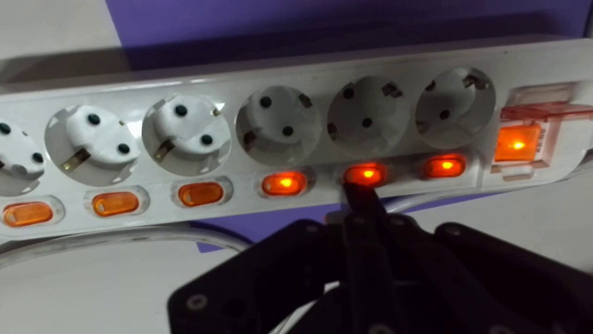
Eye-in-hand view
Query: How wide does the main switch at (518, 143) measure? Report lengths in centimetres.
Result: About 2.2 centimetres, judging by the image.
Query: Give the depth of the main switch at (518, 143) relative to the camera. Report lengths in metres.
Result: It's roughly 0.175 metres from the lens.
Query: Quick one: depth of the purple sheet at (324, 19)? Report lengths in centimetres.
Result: Roughly 17.5 centimetres from the viewpoint.
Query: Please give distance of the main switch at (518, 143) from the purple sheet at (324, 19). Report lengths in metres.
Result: Roughly 0.118 metres in a straight line.
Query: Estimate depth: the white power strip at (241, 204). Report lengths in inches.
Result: Roughly 6.9 inches from the viewpoint.
